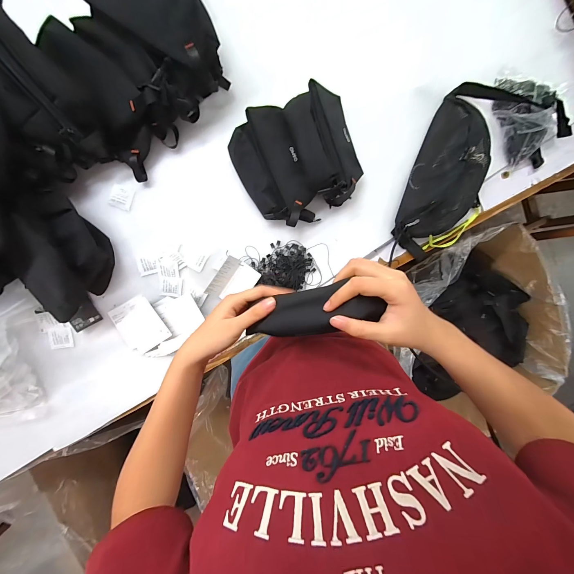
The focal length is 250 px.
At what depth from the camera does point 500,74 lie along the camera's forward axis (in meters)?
0.54

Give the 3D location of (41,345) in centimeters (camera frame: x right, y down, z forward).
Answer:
(-48.9, 11.6, 50.5)

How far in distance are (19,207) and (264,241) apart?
0.40 meters

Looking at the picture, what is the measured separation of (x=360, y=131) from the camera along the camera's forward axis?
555mm

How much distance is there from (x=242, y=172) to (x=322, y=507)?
0.50 m

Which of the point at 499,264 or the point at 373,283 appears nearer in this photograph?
the point at 373,283

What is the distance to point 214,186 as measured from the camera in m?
0.52

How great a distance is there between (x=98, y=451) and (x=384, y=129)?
1.14 meters

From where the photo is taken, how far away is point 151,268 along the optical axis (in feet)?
1.68

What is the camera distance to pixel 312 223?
1.770 ft

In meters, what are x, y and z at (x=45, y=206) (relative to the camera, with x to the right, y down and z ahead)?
(-0.422, -0.141, 0.444)

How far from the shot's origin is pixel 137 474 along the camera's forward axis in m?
0.30

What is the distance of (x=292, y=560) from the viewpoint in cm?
15.8

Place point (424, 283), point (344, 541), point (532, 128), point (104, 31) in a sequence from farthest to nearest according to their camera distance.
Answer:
point (424, 283), point (532, 128), point (104, 31), point (344, 541)

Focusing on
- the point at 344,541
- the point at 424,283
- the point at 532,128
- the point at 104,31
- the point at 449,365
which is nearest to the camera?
the point at 344,541

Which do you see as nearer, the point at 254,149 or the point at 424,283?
the point at 254,149

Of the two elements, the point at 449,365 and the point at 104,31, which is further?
the point at 104,31

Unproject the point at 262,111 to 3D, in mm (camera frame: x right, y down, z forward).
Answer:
(-44, -321, 463)

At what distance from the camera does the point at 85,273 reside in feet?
1.48

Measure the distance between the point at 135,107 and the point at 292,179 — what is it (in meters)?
0.29

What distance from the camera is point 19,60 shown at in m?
0.36

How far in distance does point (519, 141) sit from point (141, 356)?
0.92 meters

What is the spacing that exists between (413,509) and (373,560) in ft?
0.13
